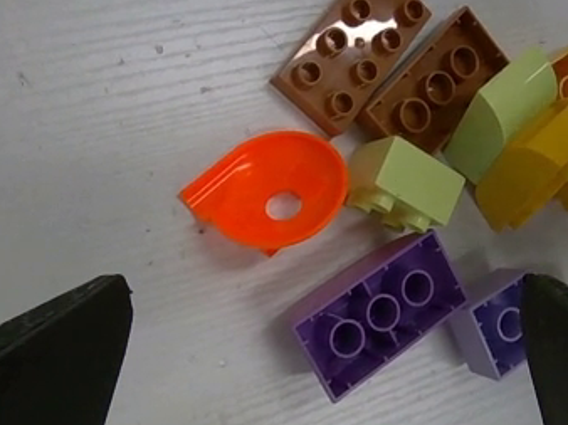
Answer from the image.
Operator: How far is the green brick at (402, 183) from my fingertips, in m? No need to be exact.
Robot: 0.08
